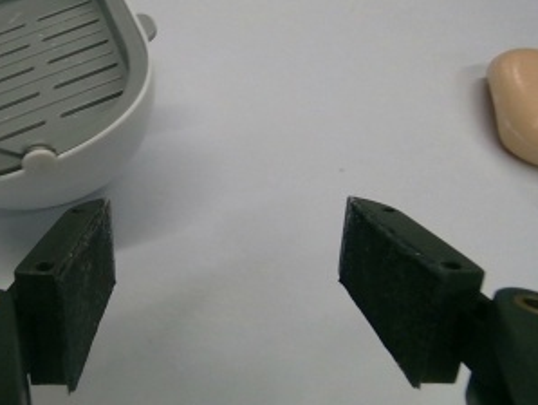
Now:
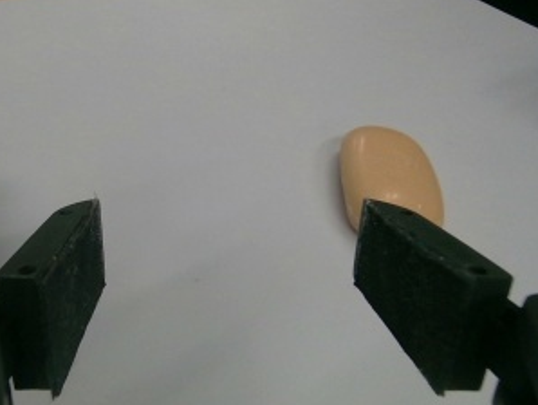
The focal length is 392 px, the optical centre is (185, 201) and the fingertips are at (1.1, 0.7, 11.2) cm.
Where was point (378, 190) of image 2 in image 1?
out of view
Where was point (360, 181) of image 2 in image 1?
[521, 106]
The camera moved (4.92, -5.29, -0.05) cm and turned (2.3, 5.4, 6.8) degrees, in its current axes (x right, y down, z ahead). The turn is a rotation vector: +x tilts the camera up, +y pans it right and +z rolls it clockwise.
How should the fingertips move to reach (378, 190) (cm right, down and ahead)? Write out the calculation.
Match in image 1: out of view, so can't triangulate
Depth by eye: about 21.9 cm
Right of the camera = (x - centre x) * depth / focal length = (378 - 185) * 21.9 / 392 = 10.8 cm
Down from the camera = (y - centre y) * depth / focal length = (190 - 201) * 21.9 / 392 = -0.6 cm
From the fingertips = (right, down, depth) - fingertips = (10.8, -0.6, 21.9) - (1.1, 0.7, 11.2) = (9.7, -1.3, 10.7) cm
Between the fingers? no
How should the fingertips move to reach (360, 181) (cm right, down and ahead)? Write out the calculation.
Match in image 1: (521, 106)
Lens distortion: small
With the camera's turn undone = (521, 106) rotated by (-2.3, -5.4, -6.8) degrees = (447, 95)
Disparity in x = 447 - 360 = 87 px
Pixels from centre = 447 - 185 = 262 px
Depth = (focal length * move right - pixels from centre * move ahead) / disparity = (392 * 4.92 - 262 * (-0.05)) / 87 = (1928.64 - (-13.1)) / 87 = 1941.74 / 87 = 22.3 cm
Right of the camera = (x - centre x) * depth / focal length = (360 - 185) * 22.3 / 392 = 10.0 cm
Down from the camera = (y - centre y) * depth / focal length = (181 - 201) * 22.3 / 392 = -1.1 cm
From the fingertips = (right, down, depth) - fingertips = (10.0, -1.1, 22.3) - (1.1, 0.7, 11.2) = (8.9, -1.8, 11.1) cm
Between the fingers? no
